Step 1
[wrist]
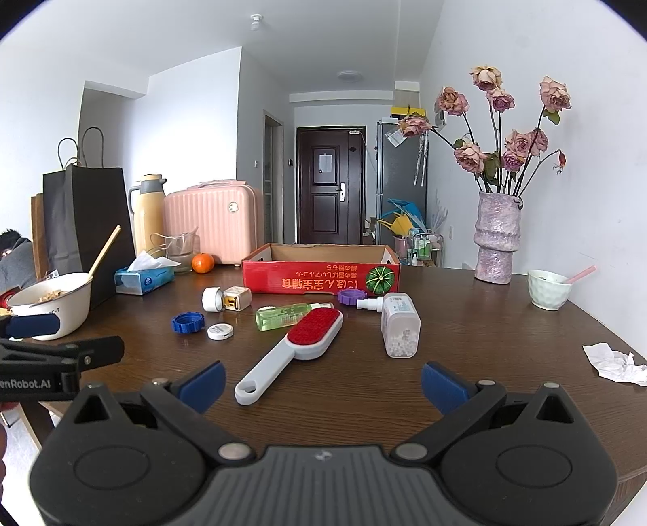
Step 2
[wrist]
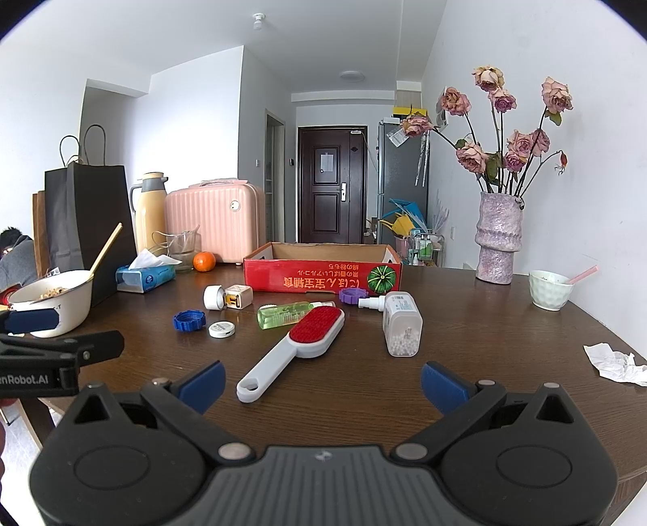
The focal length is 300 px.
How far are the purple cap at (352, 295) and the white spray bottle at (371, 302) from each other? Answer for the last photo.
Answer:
Roughly 0.043 m in a straight line.
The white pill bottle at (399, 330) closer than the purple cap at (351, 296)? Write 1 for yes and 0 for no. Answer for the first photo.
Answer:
1
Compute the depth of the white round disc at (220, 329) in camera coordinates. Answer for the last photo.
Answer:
Close to 0.434 m.
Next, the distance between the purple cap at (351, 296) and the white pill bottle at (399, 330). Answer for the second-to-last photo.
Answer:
They're about 0.193 m apart.
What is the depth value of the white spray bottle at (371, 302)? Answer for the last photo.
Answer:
Roughly 0.527 m from the viewpoint.
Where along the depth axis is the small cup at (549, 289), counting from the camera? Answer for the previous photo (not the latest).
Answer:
I'd say 0.508 m.
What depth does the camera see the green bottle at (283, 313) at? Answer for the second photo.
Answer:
Depth: 0.465 m.
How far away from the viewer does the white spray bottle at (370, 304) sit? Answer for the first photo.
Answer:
I'd estimate 0.526 m.
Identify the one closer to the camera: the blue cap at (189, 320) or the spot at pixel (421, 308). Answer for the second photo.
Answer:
The nearer one is the blue cap at (189, 320).
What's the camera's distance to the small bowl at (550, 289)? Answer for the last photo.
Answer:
Around 0.506 m.
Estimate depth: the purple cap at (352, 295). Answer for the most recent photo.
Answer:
I'd say 0.555 m.
